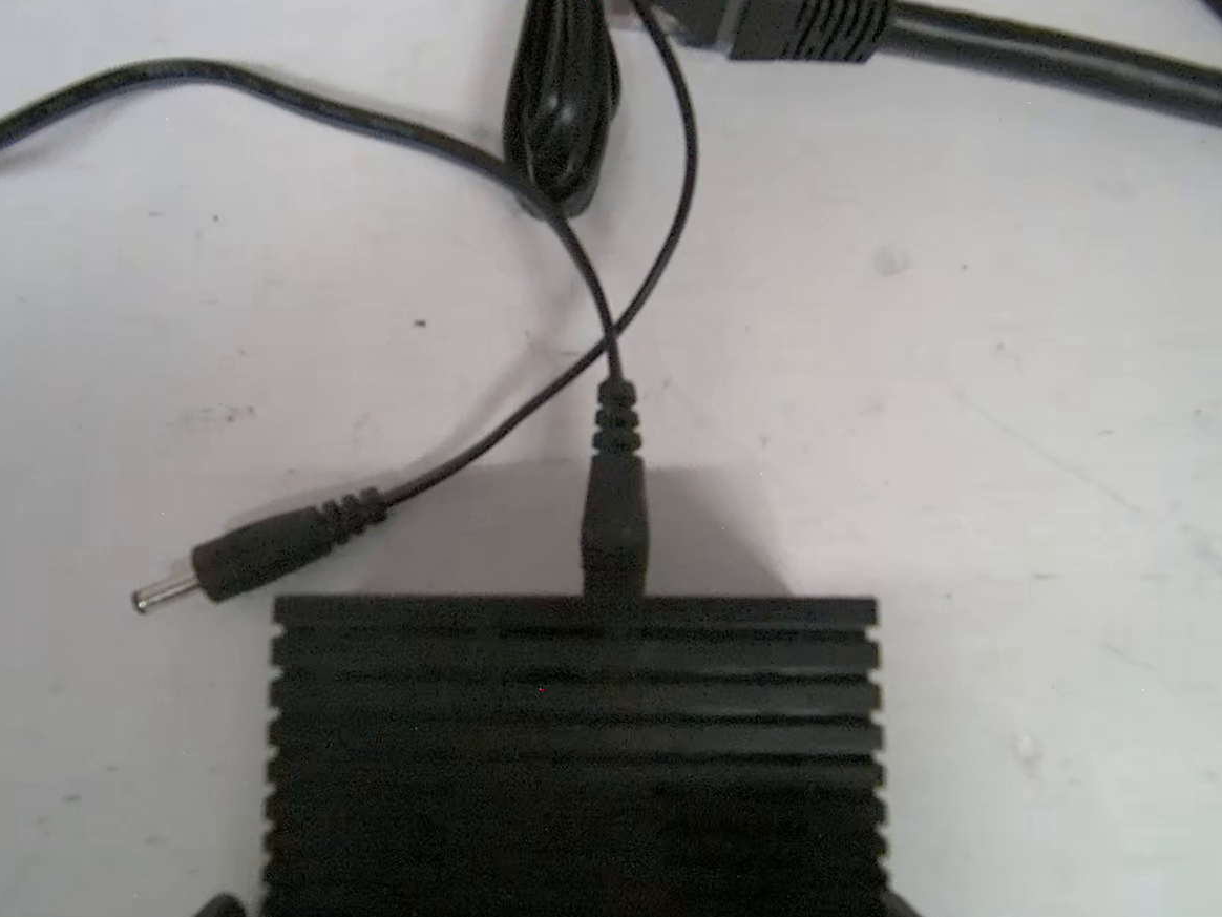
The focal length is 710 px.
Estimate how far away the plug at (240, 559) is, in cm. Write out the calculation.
Actual size ~ 3.9 cm
Edge pixels: (134, 605), (383, 500)
Apparent size = sqrt((383 - 134)**2 + (605 - 500)**2) = 270 px
Distance from the camera = focal length * actual size / apparent size = 710 * 3.9 / 270 = 10.3 cm
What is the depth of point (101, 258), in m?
0.110
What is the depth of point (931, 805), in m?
0.099
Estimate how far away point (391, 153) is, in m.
0.111
